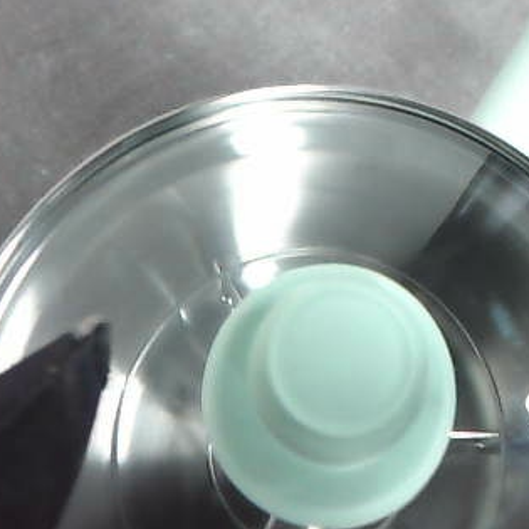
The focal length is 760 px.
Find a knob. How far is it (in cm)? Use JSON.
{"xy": [329, 392], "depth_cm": 12.7}
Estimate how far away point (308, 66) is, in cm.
37.6
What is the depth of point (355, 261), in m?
0.22
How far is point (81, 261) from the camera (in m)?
0.18
